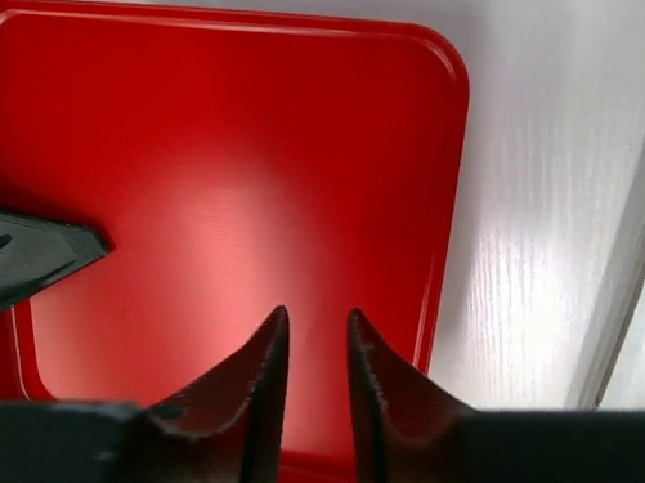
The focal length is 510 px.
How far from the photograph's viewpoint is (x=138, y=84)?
187 mm

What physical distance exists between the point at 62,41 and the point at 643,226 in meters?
0.235

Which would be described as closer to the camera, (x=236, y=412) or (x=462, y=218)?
(x=236, y=412)

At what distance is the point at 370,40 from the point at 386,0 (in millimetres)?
64

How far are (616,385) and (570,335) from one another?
1.18 inches

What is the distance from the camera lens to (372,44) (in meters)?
0.169

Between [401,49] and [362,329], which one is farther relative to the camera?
[401,49]

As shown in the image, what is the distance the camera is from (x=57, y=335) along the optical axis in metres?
0.226

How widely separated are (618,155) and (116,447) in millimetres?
216

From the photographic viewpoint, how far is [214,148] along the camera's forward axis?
0.624ft

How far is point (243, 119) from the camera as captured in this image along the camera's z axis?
0.185 meters

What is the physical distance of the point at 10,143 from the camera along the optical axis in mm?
200

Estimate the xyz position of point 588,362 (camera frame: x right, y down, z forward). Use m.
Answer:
(0.121, 0.055, 0.225)

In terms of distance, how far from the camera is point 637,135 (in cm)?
19.3

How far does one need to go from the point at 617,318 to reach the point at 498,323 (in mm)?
50

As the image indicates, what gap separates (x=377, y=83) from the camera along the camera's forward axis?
0.563ft

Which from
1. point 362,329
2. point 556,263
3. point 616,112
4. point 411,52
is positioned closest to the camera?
point 362,329

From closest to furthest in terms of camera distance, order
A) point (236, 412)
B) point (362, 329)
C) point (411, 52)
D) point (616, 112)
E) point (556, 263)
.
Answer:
point (236, 412) → point (362, 329) → point (411, 52) → point (616, 112) → point (556, 263)

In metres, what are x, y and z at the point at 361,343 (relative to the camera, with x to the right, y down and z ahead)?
(0.009, 0.023, 0.111)

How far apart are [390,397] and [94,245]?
163 mm

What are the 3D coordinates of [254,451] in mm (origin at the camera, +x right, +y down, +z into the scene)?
(-10, 29, 70)

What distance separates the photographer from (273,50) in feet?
0.577

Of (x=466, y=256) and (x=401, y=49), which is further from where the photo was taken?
(x=466, y=256)
